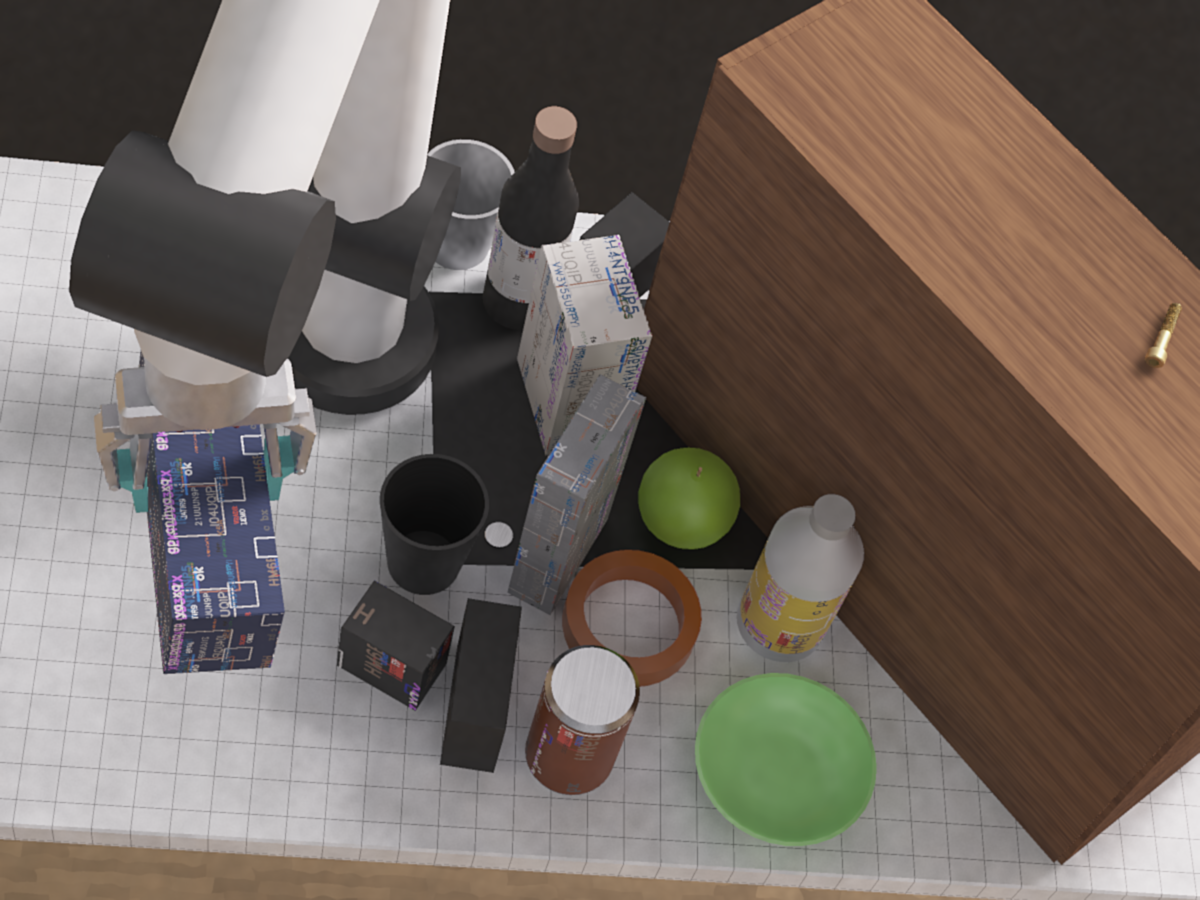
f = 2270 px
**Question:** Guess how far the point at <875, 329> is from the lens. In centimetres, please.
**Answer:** ~151cm.

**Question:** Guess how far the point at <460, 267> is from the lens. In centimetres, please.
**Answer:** ~185cm.

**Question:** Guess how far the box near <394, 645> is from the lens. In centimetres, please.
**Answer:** ~161cm.

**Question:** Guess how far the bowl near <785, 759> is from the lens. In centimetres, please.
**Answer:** ~168cm.

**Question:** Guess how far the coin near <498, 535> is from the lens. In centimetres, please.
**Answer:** ~174cm.

